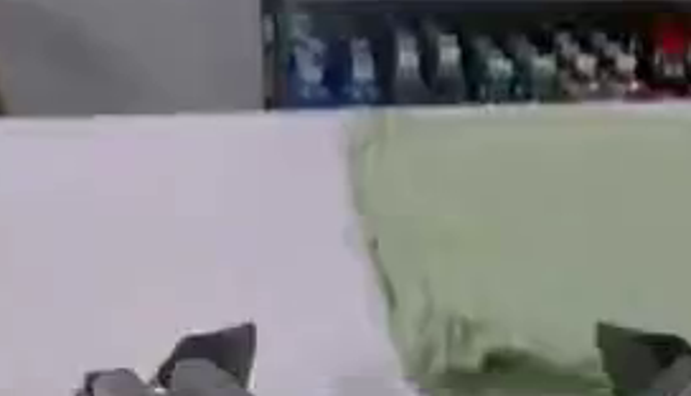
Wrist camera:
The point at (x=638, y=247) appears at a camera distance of 15.4 in.
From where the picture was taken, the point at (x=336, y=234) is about 15.9 in away.
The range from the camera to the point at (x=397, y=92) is 51.1 in.
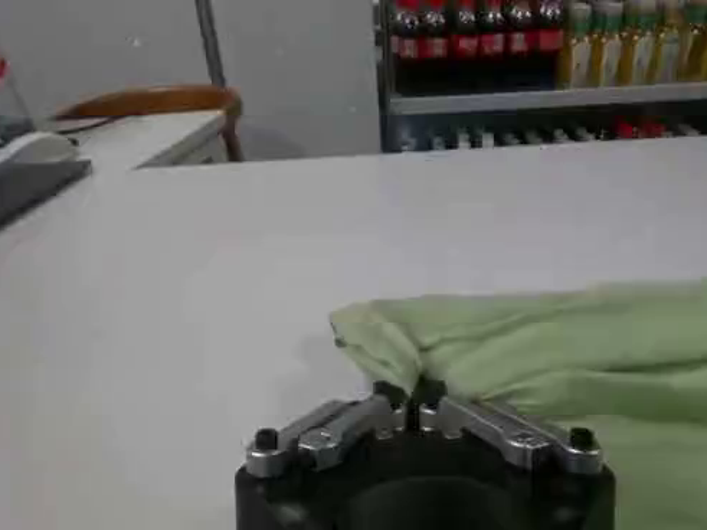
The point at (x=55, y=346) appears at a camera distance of 11.7 in.
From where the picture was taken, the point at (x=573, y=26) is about 45.7 in away.
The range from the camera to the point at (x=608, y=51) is 45.6 in.
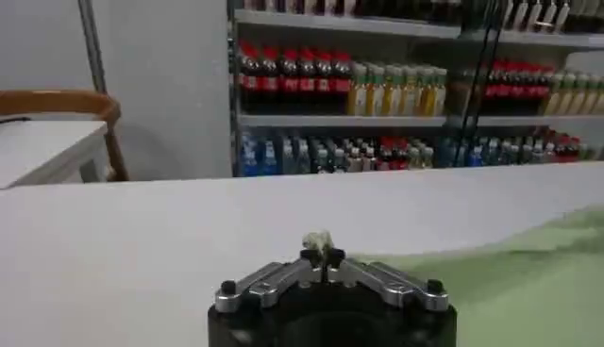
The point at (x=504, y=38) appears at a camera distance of 51.4 in.
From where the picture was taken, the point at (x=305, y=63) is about 46.2 in away.
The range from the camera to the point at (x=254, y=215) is 15.3 in.
